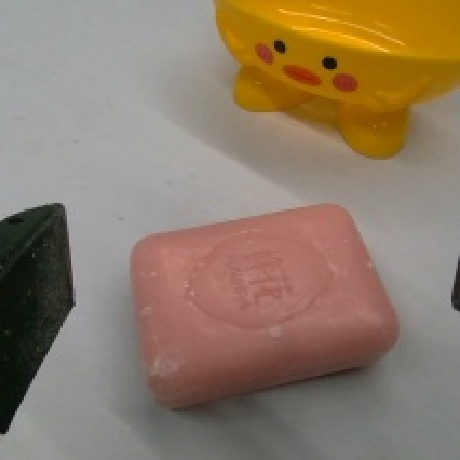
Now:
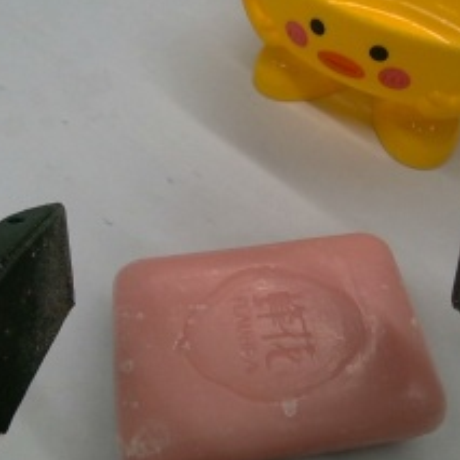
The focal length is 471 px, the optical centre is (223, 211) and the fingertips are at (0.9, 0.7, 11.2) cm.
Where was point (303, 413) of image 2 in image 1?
[286, 334]
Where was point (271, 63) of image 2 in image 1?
[247, 81]
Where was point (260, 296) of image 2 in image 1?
[247, 254]
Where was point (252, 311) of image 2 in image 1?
[241, 264]
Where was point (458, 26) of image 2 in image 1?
[399, 40]
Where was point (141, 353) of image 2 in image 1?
[156, 300]
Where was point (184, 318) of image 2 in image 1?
[189, 273]
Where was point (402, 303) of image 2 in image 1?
[361, 252]
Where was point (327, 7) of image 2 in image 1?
[286, 30]
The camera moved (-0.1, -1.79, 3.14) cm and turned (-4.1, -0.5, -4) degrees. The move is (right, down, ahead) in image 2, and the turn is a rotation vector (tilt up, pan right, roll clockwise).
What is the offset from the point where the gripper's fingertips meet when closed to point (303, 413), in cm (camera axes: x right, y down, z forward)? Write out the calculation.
In image 1: (286, 334)
Lens distortion: small
Without the rotation = (286, 334) rotated by (4.1, 0.5, 4) degrees = (282, 303)
Parallax in y = 303 − 413 = -110 px
Pixels from centre = 303 − 211 = 92 px
Depth = (focal length × move down − pixels from centre × move ahead) / parallax = (471 × (-1.79) − 92 × 3.14) / (-110) = (-843.09 − 288.88) / (-110) = -1131.97 / (-110) = 10.3 cm
Right of the camera = (x − centre x) × depth / focal length = (303 − 223) × 10.3 / 471 = 1.7 cm
Down from the camera = (y − centre y) × depth / focal length = (413 − 211) × 10.3 / 471 = 4.4 cm
Offset = (right, down, depth) − fingertips = (1.7, 4.4, 10.3) − (0.9, 0.7, 11.2) = (0.8, 3.7, -0.9) cm
If I closed now, would that point be between the fingertips? no
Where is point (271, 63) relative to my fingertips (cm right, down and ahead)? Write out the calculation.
In image 1: (247, 81)
Lens distortion: small
Without the rotation = (247, 81) rotated by (4.1, 0.5, 4) degrees = (262, 46)
Parallax in y = 46 − 63 = -17 px
Pixels from centre = 46 − 211 = -165 px
Depth = (focal length × move down − pixels from centre × move ahead) / parallax = (471 × (-1.79) − (-165) × 3.14) / (-17) = (-843.09 − (-518.1)) / (-17) = -324.99 / (-17) = 19.1 cm
Right of the camera = (x − centre x) × depth / focal length = (271 − 223) × 19.1 / 471 = 1.9 cm
Down from the camera = (y − centre y) × depth / focal length = (63 − 211) × 19.1 / 471 = -6.0 cm
Offset = (right, down, depth) − fingertips = (1.9, -6.0, 19.1) − (0.9, 0.7, 11.2) = (1.0, -6.7, 7.9) cm
If I closed now, would that point be between the fingertips? no
